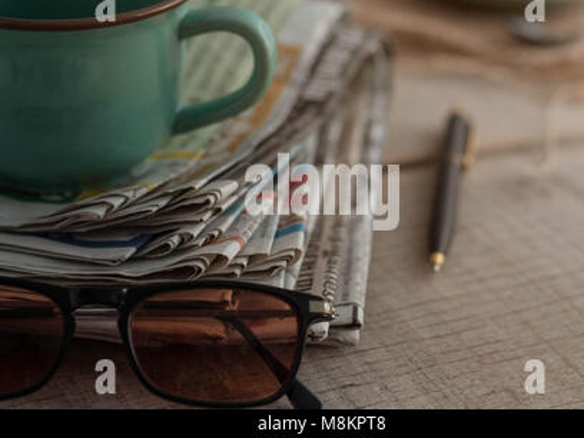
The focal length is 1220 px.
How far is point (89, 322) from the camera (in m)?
0.57
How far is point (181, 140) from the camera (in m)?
0.66
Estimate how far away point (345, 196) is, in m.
0.66
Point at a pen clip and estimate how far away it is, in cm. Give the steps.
Position in the image: (470, 152)
Edge pixels: (465, 171), (474, 129)
Apparent size = sqrt((474 - 465)**2 + (171 - 129)**2) = 43 px
True size ~ 2.5 cm
Depth = focal length * true size / apparent size = 1220 * 2.5 / 43 = 70.9 cm
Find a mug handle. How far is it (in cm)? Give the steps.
Position in the image: (258, 76)
Edge pixels: (213, 122), (244, 9)
Apparent size = sqrt((244 - 213)**2 + (122 - 9)**2) = 117 px
True size ~ 5.9 cm
Depth = focal length * true size / apparent size = 1220 * 5.9 / 117 = 61.5 cm
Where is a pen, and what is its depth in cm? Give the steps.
Position in the image: (448, 188)
Edge pixels: (434, 271), (461, 115)
Apparent size = sqrt((461 - 434)**2 + (271 - 115)**2) = 158 px
True size ~ 9.1 cm
Depth = focal length * true size / apparent size = 1220 * 9.1 / 158 = 70.3 cm
